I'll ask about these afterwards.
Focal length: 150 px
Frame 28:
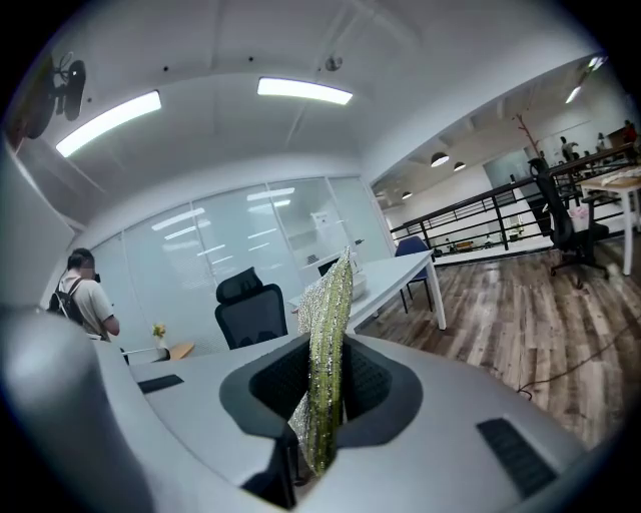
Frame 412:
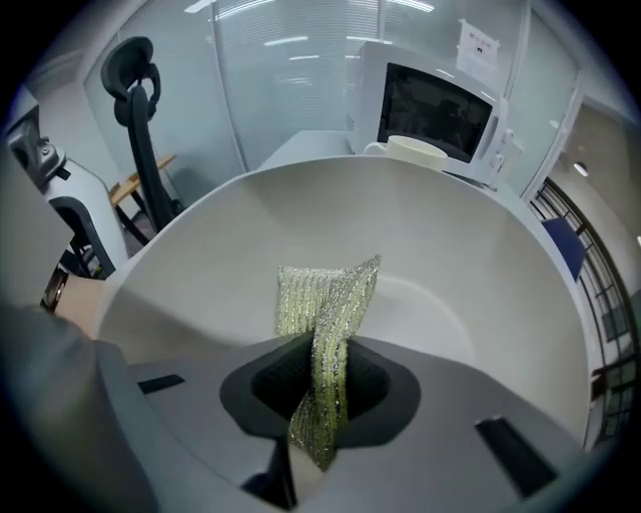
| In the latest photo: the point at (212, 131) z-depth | 0.86 m |
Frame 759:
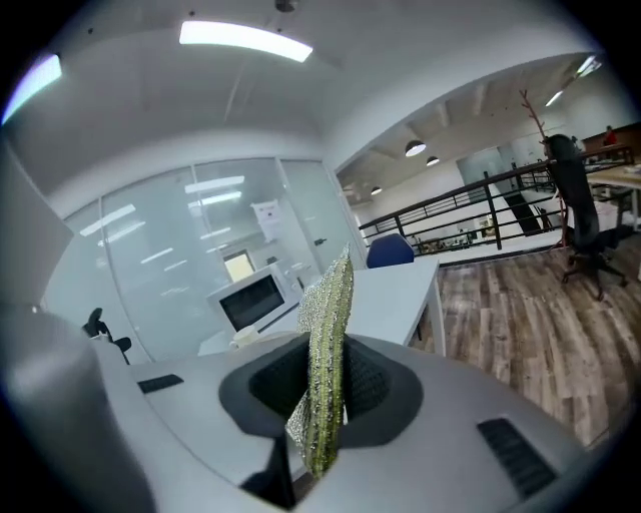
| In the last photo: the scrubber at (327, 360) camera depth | 0.08 m |
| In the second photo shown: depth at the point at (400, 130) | 0.24 m |
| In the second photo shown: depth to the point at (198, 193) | 1.29 m |
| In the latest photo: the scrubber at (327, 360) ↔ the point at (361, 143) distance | 2.65 m |
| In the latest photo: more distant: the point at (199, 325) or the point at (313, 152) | the point at (313, 152) |
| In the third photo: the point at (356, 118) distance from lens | 1.83 m |
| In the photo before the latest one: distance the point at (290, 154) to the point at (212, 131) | 1.24 m |
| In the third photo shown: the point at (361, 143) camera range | 1.98 m |
